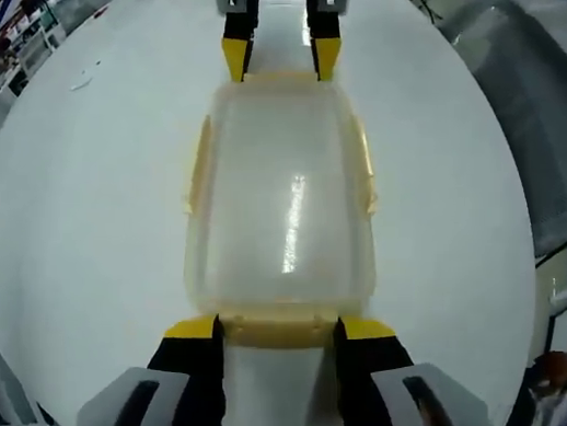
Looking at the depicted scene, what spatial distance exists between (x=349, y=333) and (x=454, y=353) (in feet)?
0.38

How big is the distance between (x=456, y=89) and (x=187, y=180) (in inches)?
12.38

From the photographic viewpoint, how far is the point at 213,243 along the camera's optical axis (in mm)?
135

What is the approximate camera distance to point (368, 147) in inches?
6.38

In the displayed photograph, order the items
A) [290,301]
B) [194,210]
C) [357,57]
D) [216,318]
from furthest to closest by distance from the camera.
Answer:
[357,57], [194,210], [290,301], [216,318]

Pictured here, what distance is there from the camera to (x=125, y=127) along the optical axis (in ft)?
0.59

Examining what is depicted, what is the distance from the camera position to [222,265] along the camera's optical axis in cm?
13.0

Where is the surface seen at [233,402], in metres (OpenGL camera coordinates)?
(-0.031, -0.121, -0.109)

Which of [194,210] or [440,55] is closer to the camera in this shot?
[194,210]

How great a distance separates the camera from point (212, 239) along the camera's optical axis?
136 mm

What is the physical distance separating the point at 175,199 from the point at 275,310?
0.10 meters

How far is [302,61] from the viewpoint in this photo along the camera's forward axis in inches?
7.83

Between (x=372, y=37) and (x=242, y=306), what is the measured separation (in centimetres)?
33.0

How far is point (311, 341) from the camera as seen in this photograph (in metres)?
0.11

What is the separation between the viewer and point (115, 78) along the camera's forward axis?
213 millimetres

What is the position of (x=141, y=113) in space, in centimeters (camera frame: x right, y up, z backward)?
(-14.0, 9.8, -18.3)

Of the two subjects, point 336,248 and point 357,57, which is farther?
point 357,57

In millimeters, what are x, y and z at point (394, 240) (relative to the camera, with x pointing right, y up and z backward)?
(74, -18, -141)

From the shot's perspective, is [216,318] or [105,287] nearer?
[216,318]

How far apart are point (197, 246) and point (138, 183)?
79mm

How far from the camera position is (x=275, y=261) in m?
0.13

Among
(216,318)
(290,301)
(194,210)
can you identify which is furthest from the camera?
(194,210)

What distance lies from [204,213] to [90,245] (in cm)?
11.3
